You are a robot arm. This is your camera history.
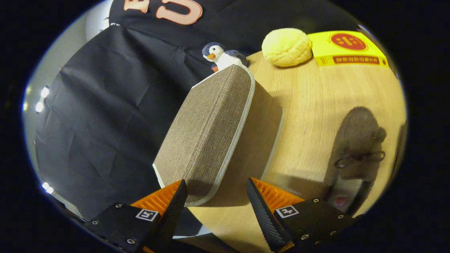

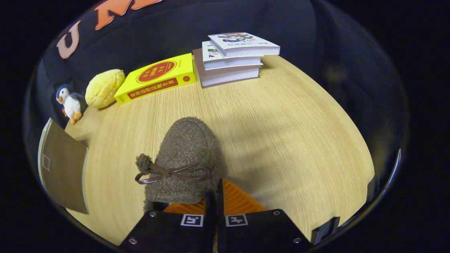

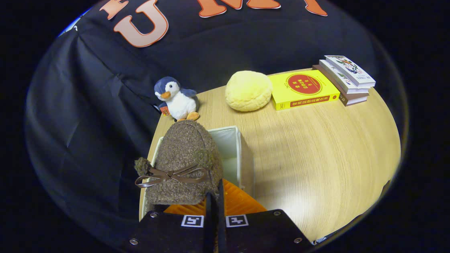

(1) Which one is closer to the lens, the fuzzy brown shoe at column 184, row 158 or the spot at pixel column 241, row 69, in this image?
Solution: The fuzzy brown shoe at column 184, row 158
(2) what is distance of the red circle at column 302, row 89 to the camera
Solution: About 39.0 centimeters
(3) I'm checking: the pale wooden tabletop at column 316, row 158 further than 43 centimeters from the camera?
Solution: Nope
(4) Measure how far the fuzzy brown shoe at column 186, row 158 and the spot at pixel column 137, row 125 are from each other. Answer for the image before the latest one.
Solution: About 20.2 centimeters
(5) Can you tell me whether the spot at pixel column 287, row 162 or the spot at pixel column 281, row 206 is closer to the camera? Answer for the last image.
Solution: The spot at pixel column 281, row 206
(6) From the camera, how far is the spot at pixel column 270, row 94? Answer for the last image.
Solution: About 39.6 centimeters
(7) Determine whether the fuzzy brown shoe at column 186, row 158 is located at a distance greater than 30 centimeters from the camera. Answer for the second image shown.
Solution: Nope
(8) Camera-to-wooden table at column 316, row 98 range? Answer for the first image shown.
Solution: About 24.6 centimeters
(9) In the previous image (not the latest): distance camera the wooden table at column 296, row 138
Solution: About 19.9 centimeters
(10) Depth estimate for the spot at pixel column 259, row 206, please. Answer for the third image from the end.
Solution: About 9.1 centimeters
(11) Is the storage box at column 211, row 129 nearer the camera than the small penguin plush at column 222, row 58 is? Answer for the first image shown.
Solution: Yep
